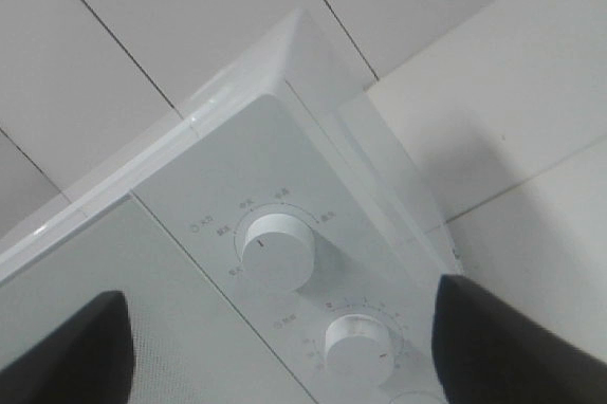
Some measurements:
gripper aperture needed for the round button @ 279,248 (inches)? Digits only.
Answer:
1.4
